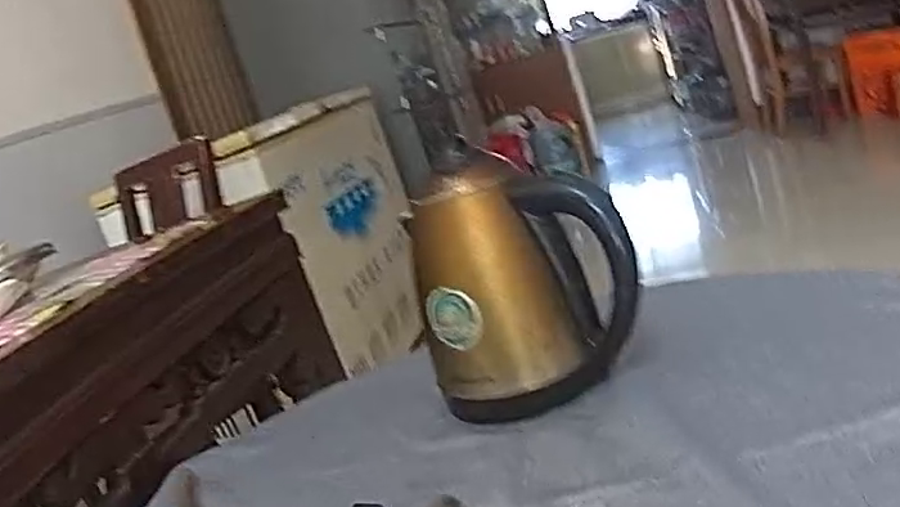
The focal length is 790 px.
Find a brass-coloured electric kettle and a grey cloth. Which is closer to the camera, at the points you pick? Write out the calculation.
Brass-coloured electric kettle: pixel (514, 333), depth: about 64.3 cm
Grey cloth: pixel (872, 490), depth: about 42.1 cm
Comparison: 42.1 < 64.3
Answer: grey cloth
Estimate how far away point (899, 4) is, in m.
3.415
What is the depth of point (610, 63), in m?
4.889
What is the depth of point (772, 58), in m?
4.066
